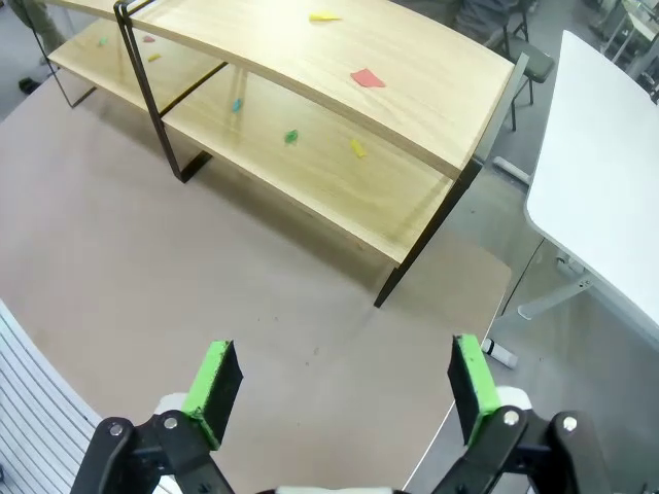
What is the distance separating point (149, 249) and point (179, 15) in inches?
14.84

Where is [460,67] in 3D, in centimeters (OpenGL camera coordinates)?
(12.5, 17.9, -30.9)

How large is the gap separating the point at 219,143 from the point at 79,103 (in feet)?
1.758

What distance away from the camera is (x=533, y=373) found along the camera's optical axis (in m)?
1.347

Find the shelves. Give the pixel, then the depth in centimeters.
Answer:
[340, 72], 28.8 centimeters

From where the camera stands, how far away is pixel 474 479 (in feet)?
0.224

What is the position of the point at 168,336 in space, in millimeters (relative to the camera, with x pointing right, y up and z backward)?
(-244, -124, -514)

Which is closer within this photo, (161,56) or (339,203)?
(339,203)

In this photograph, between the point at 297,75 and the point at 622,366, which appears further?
the point at 622,366

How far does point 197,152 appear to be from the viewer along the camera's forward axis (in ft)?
2.130

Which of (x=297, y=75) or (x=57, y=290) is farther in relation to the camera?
(x=57, y=290)

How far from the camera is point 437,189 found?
0.464 metres

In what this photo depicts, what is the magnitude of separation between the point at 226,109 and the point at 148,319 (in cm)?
33.7

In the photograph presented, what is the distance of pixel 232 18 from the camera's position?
0.312 meters

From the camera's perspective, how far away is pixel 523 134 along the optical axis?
1926 millimetres

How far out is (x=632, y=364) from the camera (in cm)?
138.8

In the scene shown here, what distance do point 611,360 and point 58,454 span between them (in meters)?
2.068

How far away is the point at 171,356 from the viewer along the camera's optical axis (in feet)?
1.648
